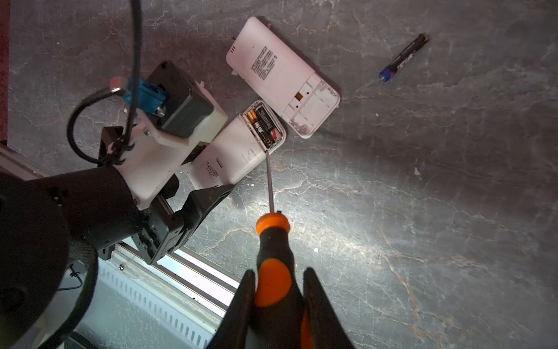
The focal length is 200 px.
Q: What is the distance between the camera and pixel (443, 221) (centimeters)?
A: 18.1 centimetres
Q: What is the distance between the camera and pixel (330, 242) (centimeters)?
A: 21.6 centimetres
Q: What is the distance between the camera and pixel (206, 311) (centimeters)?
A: 27.8 centimetres
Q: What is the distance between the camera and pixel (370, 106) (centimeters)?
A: 19.2 centimetres
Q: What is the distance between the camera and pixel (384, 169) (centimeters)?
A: 19.3 centimetres
